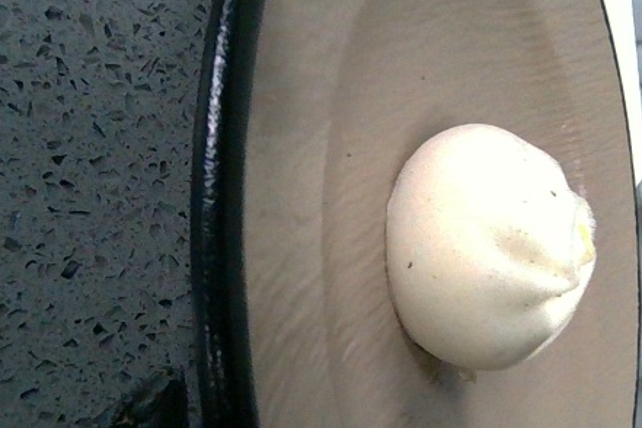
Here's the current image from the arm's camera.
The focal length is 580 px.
- the bun seen at (489, 242) horizontal side vs hand: right
- required lateral move for the plate seen at (315, 264): left
- estimated depth of the plate seen at (315, 264): 3.2 in
- the bun seen at (489, 242) height off gripper centerline, wrist view: up by 0.6 in
